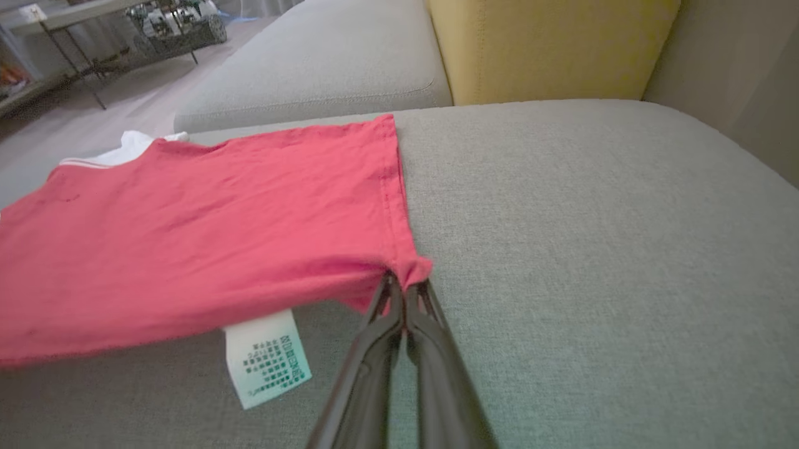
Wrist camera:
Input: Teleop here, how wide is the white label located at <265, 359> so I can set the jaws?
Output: about 1.6 inches
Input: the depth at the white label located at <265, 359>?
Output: about 6.6 inches
